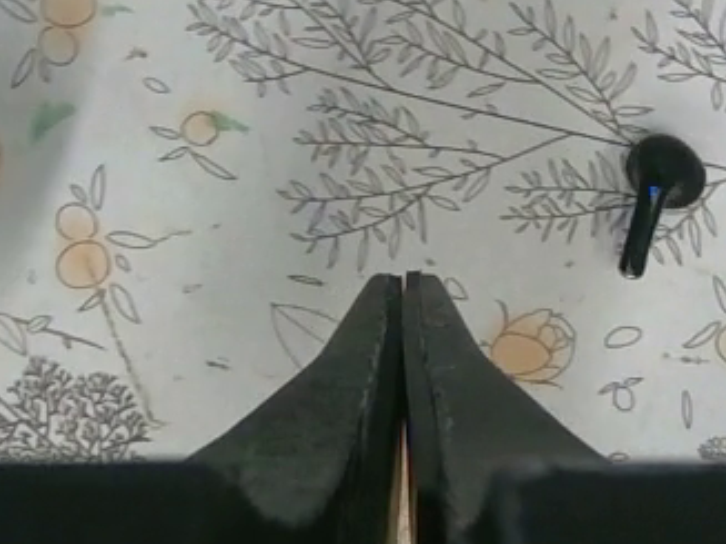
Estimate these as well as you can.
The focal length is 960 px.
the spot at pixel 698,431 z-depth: 8.6 inches
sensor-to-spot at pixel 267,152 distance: 8.8 inches
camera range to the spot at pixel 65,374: 9.1 inches
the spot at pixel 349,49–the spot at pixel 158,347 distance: 3.2 inches
